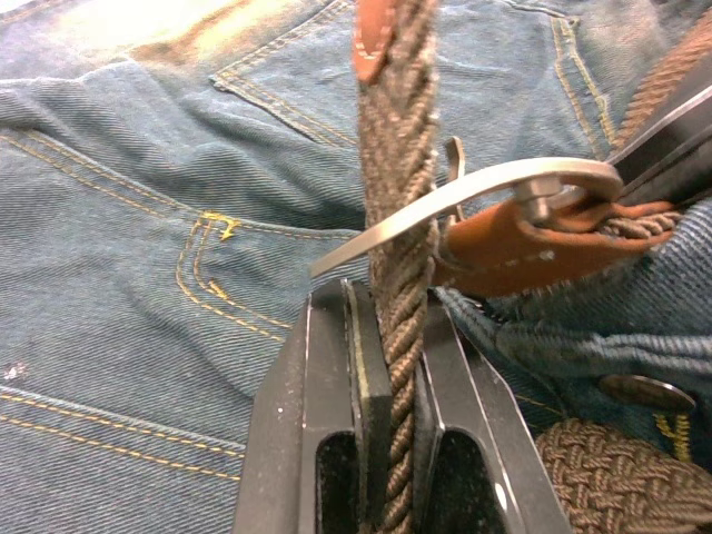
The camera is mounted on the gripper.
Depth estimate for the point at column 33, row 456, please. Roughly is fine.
About 12 centimeters from the camera.
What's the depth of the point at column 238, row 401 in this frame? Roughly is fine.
Maybe 12 centimeters.
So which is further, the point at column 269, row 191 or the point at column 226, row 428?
It would be the point at column 269, row 191.
